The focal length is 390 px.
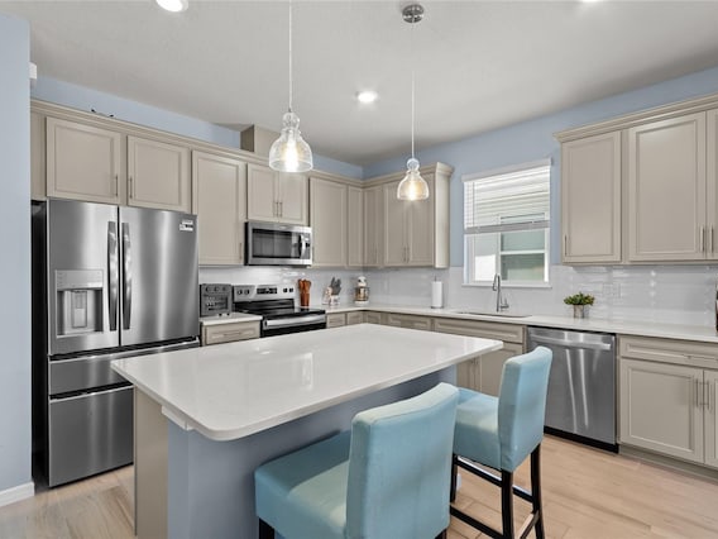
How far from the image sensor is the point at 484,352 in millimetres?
1925

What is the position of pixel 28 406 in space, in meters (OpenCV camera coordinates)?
(-1.92, 0.80, 2.28)

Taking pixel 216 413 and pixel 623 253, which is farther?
pixel 623 253

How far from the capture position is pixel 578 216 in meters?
3.19

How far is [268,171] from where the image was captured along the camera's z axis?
3937 millimetres

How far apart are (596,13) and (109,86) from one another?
134 inches

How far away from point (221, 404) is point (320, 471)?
0.41 metres

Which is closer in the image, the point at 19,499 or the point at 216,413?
the point at 216,413

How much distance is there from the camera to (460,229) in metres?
4.30

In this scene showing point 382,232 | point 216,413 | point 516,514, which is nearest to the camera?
point 216,413

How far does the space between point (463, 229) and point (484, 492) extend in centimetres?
268

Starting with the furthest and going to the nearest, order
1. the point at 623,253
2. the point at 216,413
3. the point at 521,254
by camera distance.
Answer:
the point at 521,254 → the point at 623,253 → the point at 216,413

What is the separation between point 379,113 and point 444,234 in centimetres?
149

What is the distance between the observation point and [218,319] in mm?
3305

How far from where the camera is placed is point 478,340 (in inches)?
83.8

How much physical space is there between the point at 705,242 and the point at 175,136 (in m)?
4.03

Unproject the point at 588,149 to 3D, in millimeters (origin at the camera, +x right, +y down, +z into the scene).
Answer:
(1833, -953, 3121)

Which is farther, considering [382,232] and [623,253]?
[382,232]

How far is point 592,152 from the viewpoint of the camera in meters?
3.10

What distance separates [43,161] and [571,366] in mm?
4001

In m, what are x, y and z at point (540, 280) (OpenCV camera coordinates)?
(1.72, 0.10, 3.71)

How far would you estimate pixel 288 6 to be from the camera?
2.15 metres

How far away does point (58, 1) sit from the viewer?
2129 mm
